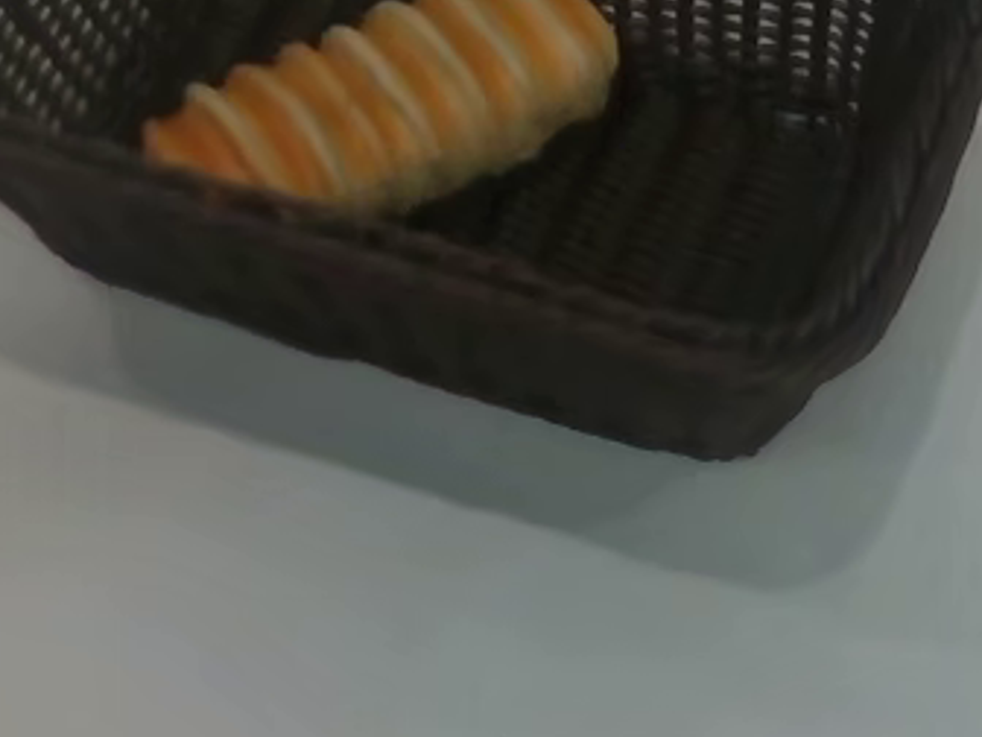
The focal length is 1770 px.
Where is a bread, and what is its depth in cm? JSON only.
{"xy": [384, 89], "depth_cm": 50.3}
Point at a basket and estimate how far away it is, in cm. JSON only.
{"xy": [664, 367], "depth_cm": 42.2}
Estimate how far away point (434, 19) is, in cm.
52.1
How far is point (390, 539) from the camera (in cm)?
50.5
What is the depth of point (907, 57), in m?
0.54
